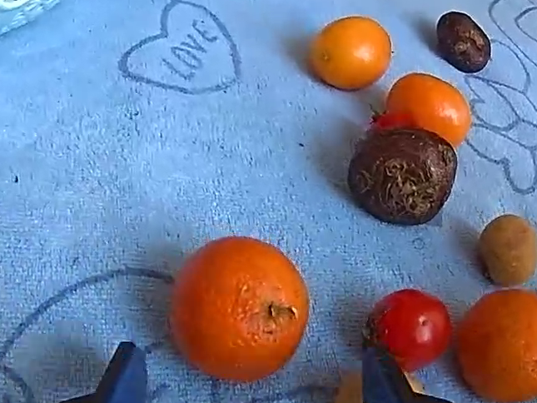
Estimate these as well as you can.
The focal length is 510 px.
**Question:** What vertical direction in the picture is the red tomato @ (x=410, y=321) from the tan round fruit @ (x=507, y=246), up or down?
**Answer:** down

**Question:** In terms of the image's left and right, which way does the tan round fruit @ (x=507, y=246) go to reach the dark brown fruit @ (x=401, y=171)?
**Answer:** left

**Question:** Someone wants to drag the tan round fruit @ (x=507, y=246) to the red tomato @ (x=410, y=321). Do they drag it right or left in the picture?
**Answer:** left

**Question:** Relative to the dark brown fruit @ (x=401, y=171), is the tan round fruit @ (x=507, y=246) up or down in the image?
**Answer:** down

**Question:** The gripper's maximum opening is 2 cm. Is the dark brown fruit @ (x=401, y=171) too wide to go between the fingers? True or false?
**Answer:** true

